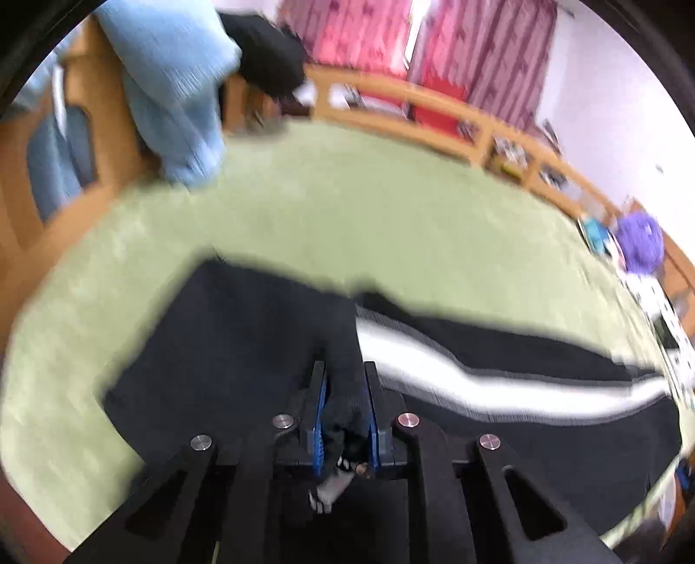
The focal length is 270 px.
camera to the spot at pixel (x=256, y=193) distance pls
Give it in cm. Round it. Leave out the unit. 44
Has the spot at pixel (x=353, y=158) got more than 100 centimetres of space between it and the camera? no
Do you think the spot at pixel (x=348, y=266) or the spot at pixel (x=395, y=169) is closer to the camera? spot at pixel (x=348, y=266)
